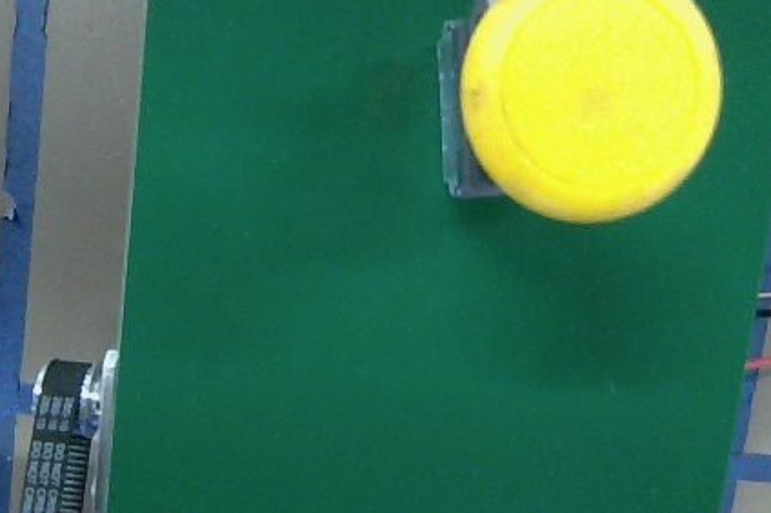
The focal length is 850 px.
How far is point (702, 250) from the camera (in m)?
0.200
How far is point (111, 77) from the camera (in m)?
0.256
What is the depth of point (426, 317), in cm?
19.8
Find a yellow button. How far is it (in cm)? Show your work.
Position in the image: (590, 88)
Edges: (460, 88), (720, 88)
Apparent size = 720 - 460 = 260 px
Actual size: about 4.3 cm
Distance from the camera = focal length * actual size / apparent size = 850 * 4.3 / 260 = 14.1 cm
